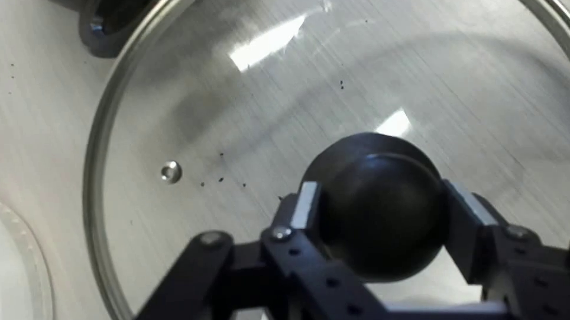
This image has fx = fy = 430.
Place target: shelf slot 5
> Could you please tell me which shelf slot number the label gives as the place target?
The label gives shelf slot 5.
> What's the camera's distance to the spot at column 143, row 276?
33.8 centimetres
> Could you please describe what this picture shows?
A black robotic gripper is at the round black knob of a clear, metal-rimmed glass lid resting on a brushed, silvery surface.
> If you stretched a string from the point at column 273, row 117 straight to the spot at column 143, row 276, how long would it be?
16.0 centimetres
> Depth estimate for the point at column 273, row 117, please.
30.3 centimetres
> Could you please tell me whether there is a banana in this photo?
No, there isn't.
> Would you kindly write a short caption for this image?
A black gripper closes in on the knob of a clear glass lid.
